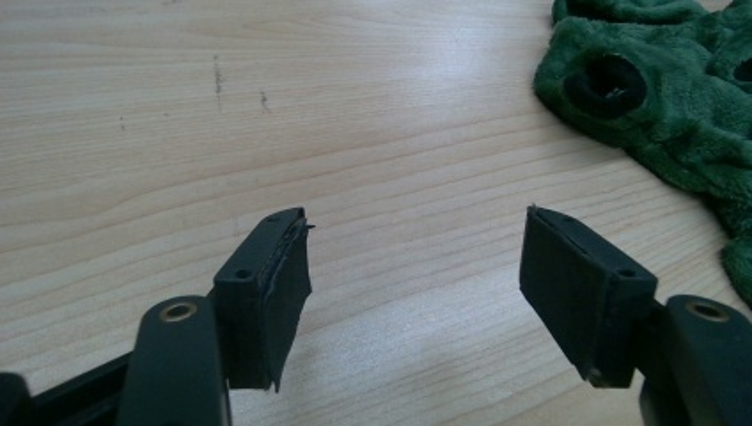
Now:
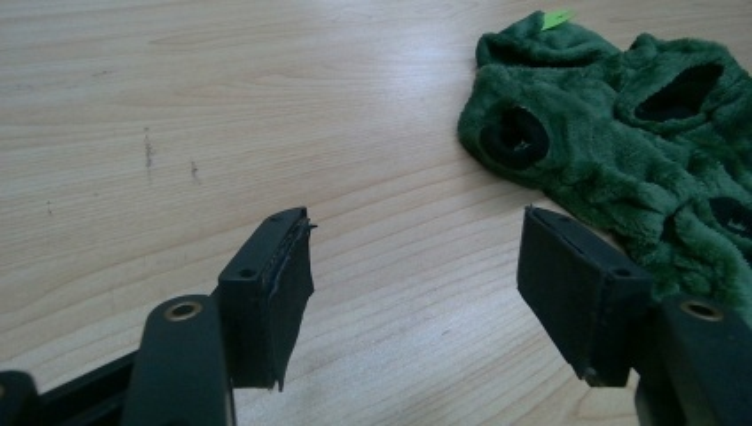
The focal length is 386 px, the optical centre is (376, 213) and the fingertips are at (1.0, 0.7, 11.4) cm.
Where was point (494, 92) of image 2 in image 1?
[576, 45]
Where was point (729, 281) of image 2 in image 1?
out of view
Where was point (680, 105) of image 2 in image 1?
out of view
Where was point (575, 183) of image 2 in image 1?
[665, 141]
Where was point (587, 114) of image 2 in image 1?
[685, 68]
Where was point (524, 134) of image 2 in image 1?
[617, 81]
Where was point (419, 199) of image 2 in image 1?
[494, 147]
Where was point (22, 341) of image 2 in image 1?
[99, 245]
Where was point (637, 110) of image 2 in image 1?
[736, 71]
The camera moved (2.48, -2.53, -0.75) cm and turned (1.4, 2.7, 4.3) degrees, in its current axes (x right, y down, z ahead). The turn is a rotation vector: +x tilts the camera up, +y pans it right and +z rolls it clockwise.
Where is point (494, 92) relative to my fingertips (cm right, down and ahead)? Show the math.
Same point in image 1: (576, 45)
Lens distortion: small
With the camera's turn undone = (576, 45) rotated by (-1.4, -2.7, -4.3) degrees = (539, 46)
Disparity in y = 46 − 92 = -46 px
Pixels from centre = 46 − 213 = -167 px
Depth = (focal length × move down − pixels from centre × move ahead) / disparity = (386 × (-2.53) − (-167) × (-0.75)) / (-46) = (-976.58 − 125.25) / (-46) = -1101.83 / (-46) = 24.0 cm
Right of the camera = (x − centre x) × depth / focal length = (494 − 376) × 24.0 / 386 = 7.3 cm
Down from the camera = (y − centre y) × depth / focal length = (92 − 213) × 24.0 / 386 = -7.5 cm
Offset = (right, down, depth) − fingertips = (7.3, -7.5, 24.0) − (1.0, 0.7, 11.4) = (6.3, -8.2, 12.6) cm
Between the fingers? no
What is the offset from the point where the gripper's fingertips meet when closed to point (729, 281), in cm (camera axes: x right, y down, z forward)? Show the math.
Same point in image 1: out of view, so can't triangulate
Estimated depth ≈ 16.7 cm
Right of the camera = (x − centre x) × depth / focal length = (729 − 376) × 16.7 / 386 = 15.3 cm
Down from the camera = (y − centre y) × depth / focal length = (281 − 213) × 16.7 / 386 = 2.9 cm
Offset = (right, down, depth) − fingertips = (15.3, 2.9, 16.7) − (1.0, 0.7, 11.4) = (14.3, 2.2, 5.3) cm
Between the fingers? no
